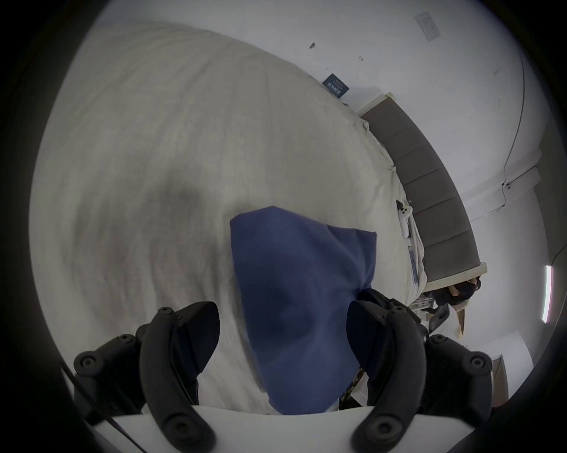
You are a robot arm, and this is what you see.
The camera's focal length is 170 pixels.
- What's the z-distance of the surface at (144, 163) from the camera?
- roughly 4.3 in
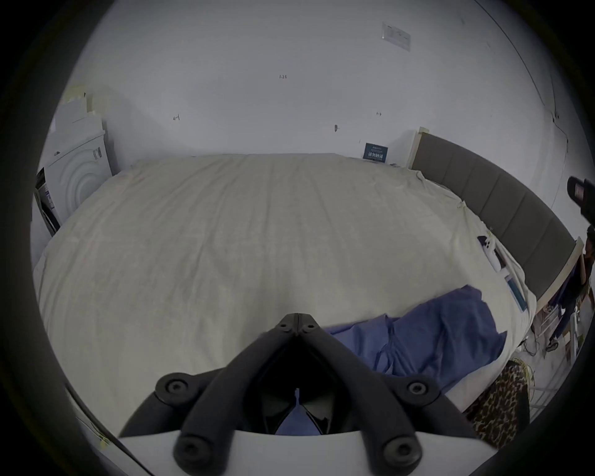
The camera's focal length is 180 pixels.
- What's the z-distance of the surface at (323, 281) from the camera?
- roughly 11.2 in
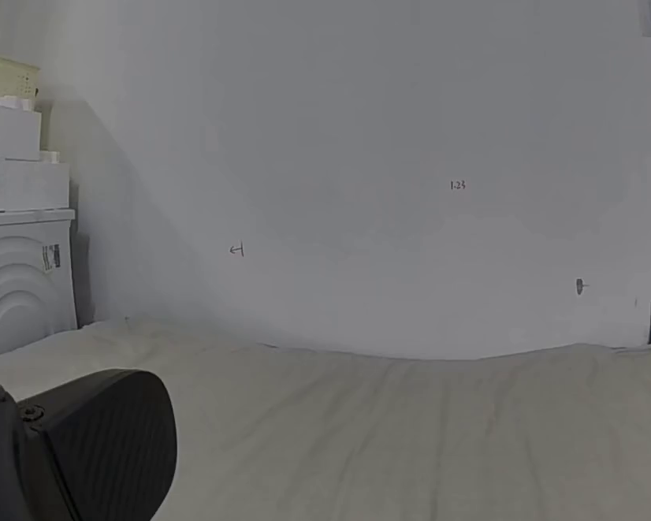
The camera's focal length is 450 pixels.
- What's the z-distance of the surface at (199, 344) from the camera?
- roughly 48.6 in
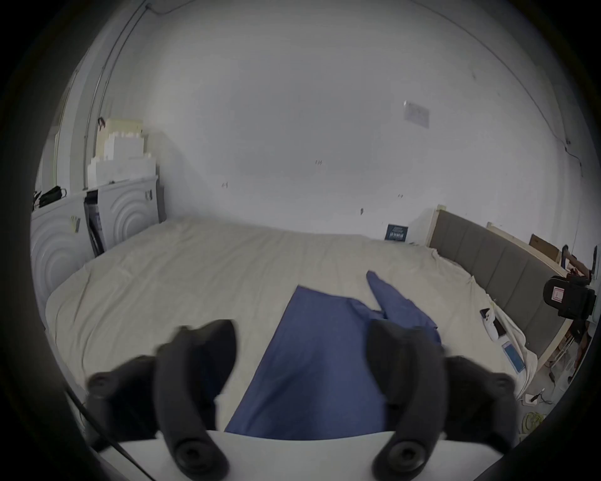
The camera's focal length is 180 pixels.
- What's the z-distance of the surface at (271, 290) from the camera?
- roughly 21.9 in
